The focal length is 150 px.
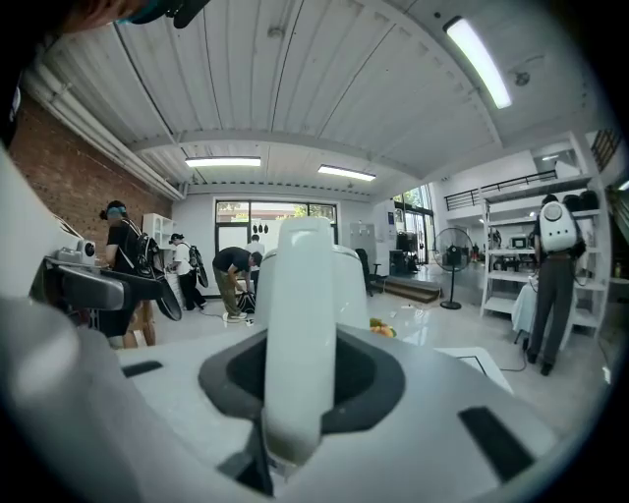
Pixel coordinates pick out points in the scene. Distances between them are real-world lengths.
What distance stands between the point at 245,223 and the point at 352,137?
3.209m

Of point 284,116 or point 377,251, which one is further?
point 377,251

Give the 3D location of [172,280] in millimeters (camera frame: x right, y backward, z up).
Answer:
(-2518, -2198, -539)

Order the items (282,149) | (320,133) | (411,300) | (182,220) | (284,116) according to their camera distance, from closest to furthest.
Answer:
(284,116) → (320,133) → (282,149) → (411,300) → (182,220)

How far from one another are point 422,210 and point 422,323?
4558mm

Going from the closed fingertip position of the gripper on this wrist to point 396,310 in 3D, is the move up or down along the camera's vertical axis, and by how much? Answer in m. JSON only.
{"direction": "down", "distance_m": 0.978}

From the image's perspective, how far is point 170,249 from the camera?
263.3cm

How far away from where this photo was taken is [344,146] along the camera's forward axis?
2.139m

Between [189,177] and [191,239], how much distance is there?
151.3 centimetres

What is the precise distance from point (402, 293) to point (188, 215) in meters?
5.494

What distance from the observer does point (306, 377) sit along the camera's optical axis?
62mm

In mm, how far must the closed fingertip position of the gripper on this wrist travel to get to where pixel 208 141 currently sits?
2577

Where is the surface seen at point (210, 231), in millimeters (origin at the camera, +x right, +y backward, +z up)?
(-2448, -3393, 520)

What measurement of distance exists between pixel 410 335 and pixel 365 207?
384.2cm

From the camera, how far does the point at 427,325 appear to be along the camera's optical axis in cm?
161.0

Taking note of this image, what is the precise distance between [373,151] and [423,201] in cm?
388.6

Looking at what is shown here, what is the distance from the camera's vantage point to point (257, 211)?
12.851ft

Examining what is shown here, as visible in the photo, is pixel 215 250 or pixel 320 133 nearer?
pixel 320 133

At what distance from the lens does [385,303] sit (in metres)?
2.677

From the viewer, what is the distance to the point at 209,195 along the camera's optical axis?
332.7 centimetres

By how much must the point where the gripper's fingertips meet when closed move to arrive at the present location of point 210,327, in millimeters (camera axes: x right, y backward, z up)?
(-1526, -1875, -1160)

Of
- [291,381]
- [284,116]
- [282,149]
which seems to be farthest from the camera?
[282,149]

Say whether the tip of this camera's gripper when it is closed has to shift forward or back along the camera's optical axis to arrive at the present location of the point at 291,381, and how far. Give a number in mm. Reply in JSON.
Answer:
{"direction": "back", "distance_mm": 45}

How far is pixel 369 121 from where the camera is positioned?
1.569 metres

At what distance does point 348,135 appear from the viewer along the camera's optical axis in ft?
6.210

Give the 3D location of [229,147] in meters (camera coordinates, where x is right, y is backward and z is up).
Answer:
(-1.299, -2.031, 1.746)

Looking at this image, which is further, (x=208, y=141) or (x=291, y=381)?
(x=208, y=141)
